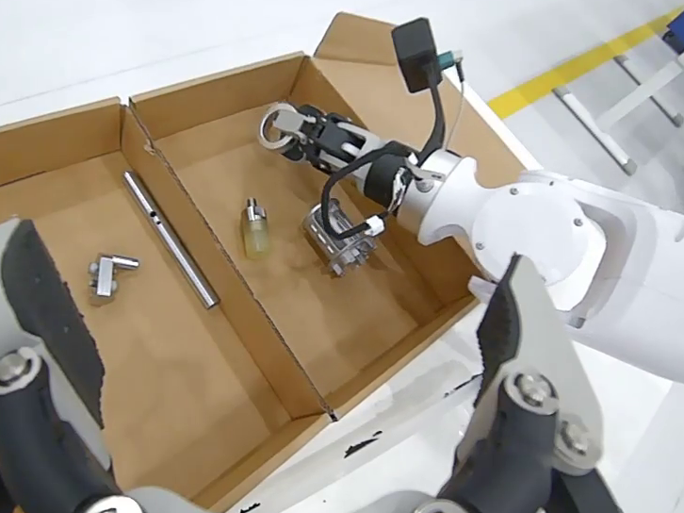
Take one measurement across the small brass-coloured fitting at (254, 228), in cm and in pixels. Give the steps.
Actual span ~ 5.7 cm
Edges: (253, 198), (256, 255)
Span in pixels = sqrt((256 - 253)**2 + (255 - 198)**2) = 57 px
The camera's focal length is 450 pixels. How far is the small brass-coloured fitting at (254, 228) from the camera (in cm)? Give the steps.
Depth = focal length * actual span / span in pixels = 450 * 5.7 / 57 = 45.0 cm
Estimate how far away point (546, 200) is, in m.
0.299
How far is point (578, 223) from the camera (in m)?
0.291
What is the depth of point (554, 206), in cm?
29.6
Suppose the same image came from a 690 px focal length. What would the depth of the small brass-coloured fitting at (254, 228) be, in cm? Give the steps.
Depth = focal length * actual span / span in pixels = 690 * 5.7 / 57 = 69.0 cm
